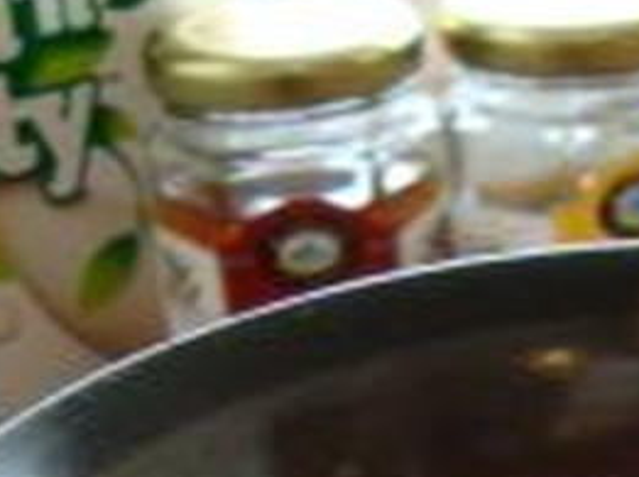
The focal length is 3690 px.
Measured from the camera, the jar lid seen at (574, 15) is 20.8 in away.
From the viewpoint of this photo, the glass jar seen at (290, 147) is 20.4 in away.
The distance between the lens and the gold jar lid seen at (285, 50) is 20.0 in.
